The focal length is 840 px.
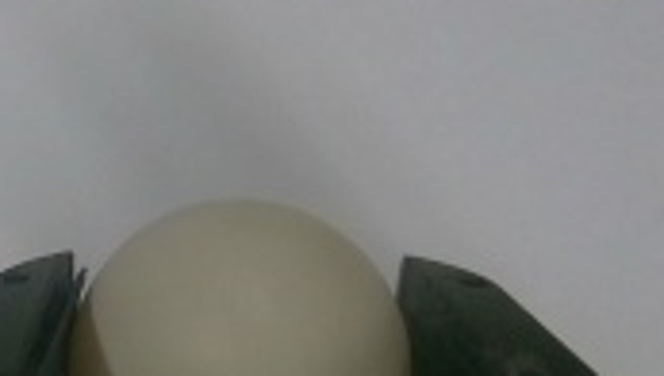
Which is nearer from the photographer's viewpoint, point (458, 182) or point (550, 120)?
point (458, 182)

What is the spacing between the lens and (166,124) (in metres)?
0.266

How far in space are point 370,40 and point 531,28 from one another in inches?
2.42

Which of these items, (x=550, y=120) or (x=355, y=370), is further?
(x=550, y=120)

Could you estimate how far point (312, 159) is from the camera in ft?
0.911

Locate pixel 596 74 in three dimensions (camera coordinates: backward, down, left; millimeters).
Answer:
(-326, -39, -90)

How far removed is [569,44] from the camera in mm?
327

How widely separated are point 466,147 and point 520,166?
0.020 metres

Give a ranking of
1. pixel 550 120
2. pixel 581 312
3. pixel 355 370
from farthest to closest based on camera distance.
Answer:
pixel 550 120 > pixel 581 312 > pixel 355 370

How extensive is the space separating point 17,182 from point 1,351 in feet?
0.584

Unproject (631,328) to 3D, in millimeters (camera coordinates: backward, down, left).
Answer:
(-294, 47, -95)

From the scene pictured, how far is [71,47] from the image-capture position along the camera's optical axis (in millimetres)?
264

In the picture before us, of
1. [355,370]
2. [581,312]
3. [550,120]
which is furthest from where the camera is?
[550,120]

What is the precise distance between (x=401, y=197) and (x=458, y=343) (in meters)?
0.195

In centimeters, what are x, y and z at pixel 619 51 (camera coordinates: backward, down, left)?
(-33.3, -4.7, -9.9)

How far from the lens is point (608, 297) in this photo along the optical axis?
295 millimetres

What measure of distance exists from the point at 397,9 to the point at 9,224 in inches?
6.06

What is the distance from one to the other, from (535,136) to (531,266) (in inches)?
1.85

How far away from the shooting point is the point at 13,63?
0.256 meters

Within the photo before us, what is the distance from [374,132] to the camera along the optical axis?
0.289 metres

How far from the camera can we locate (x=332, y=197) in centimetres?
27.6

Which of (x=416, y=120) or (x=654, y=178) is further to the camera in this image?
(x=654, y=178)

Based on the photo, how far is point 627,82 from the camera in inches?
12.95
